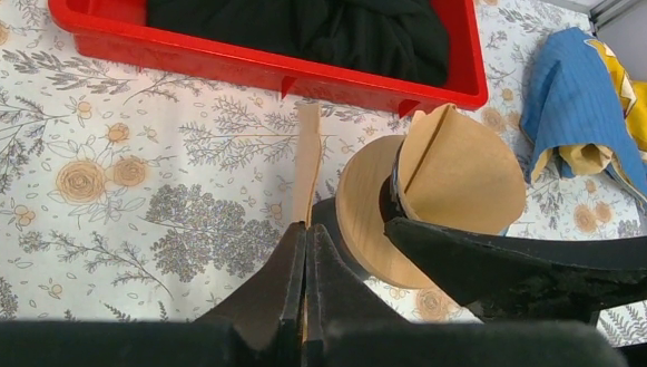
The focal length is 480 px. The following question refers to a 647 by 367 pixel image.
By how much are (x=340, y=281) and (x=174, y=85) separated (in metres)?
0.42

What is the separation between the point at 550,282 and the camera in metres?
0.19

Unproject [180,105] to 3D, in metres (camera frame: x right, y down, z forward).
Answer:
(-0.141, -0.077, 0.470)

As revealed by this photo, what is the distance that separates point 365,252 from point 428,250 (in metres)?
0.12

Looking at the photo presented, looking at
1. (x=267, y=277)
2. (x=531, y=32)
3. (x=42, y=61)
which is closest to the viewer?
(x=267, y=277)

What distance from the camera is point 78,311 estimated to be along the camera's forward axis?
38.3 cm

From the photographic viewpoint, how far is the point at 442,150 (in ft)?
1.11

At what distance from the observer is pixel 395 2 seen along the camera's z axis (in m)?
0.51

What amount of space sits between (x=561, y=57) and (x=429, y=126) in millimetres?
434

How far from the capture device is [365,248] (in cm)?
33.9

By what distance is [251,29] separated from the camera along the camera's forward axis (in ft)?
1.61

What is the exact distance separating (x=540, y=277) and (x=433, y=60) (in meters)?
0.40

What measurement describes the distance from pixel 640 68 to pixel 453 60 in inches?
16.75

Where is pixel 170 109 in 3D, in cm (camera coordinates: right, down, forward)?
(-14.9, -7.2, 46.5)

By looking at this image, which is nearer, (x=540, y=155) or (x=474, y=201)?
(x=474, y=201)

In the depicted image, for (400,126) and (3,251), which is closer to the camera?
(3,251)

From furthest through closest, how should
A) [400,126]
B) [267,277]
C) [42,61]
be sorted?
[400,126] > [42,61] > [267,277]

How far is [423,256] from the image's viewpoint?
22.4cm

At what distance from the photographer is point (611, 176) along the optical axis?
27.13 inches

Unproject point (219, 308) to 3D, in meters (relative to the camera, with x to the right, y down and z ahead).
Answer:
(-0.019, 0.023, 0.087)

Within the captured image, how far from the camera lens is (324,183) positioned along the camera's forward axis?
1.662 feet

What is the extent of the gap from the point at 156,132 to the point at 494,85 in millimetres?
453

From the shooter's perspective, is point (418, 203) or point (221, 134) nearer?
point (418, 203)
